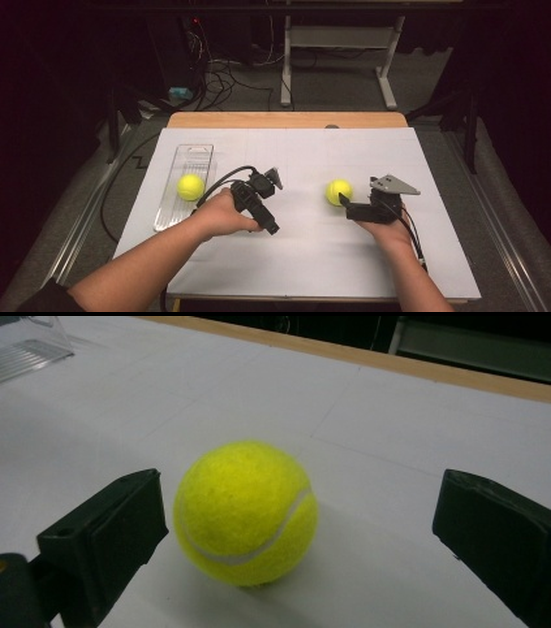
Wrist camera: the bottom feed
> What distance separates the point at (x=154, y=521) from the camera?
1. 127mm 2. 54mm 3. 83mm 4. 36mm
3.
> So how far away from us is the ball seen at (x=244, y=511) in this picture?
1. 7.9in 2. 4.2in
2.
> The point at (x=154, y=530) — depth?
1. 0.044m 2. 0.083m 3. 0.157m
2.
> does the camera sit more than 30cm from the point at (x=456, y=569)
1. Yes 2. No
2.
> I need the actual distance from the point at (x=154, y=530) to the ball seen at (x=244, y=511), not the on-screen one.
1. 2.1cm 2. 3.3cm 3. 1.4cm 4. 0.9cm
2.
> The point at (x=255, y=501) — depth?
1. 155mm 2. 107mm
2.
